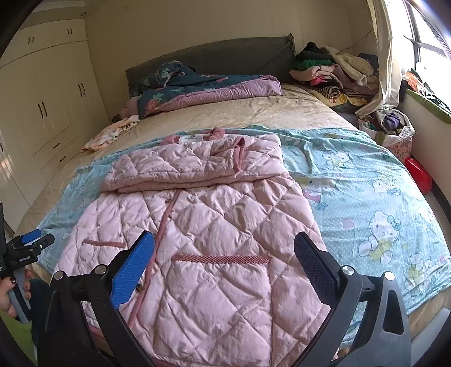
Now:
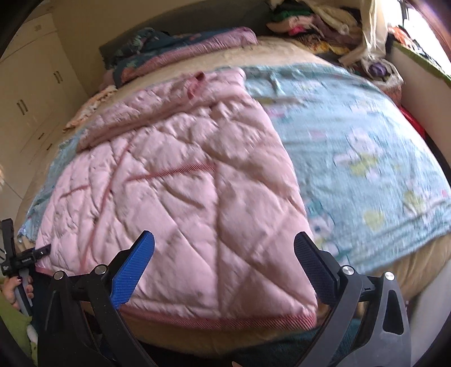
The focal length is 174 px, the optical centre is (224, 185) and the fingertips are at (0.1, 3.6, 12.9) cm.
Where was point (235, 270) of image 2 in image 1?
[286, 344]
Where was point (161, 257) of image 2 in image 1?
[224, 335]
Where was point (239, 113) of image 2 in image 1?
[285, 199]
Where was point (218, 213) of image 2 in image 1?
[273, 302]
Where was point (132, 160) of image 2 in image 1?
[178, 232]
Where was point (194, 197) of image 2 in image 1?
[254, 288]
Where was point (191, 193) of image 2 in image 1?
[251, 284]
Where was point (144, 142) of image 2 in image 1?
[189, 213]
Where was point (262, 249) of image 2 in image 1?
[307, 329]
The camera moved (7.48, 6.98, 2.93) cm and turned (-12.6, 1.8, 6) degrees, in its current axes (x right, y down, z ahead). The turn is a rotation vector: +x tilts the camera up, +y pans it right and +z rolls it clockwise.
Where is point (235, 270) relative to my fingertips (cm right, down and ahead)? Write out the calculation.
Same point in image 1: (286, 344)
Lens distortion: too large to triangulate
Estimated depth ~ 13.4 cm
Right of the camera ~ 0.9 cm
Down from the camera ~ 7.2 cm
Offset = (right, down, depth) - fingertips = (0.9, 7.2, 13.4) - (0.1, 3.6, 12.9) = (0.8, 3.6, 0.5) cm
Would the fingertips close on that exact spot? no
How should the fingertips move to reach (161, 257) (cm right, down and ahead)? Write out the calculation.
Same point in image 1: (224, 335)
Lens distortion: too large to triangulate
Estimated depth ~ 15.4 cm
Right of the camera ~ -6.3 cm
Down from the camera ~ 7.1 cm
Offset = (right, down, depth) - fingertips = (-6.3, 7.1, 15.4) - (0.1, 3.6, 12.9) = (-6.4, 3.5, 2.5) cm
Would the fingertips close on that exact spot? no
